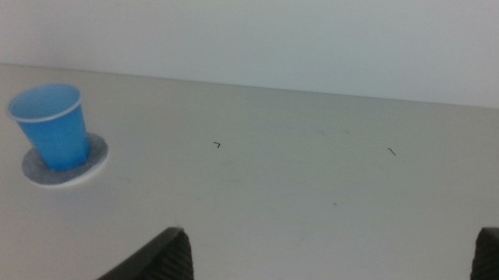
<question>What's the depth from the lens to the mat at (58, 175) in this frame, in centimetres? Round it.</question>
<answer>~49 centimetres</answer>
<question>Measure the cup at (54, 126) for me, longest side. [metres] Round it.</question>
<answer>~0.09 metres</answer>
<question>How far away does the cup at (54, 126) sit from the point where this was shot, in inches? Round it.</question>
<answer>~18 inches</answer>
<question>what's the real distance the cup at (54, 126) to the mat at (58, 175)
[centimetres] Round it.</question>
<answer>~6 centimetres</answer>
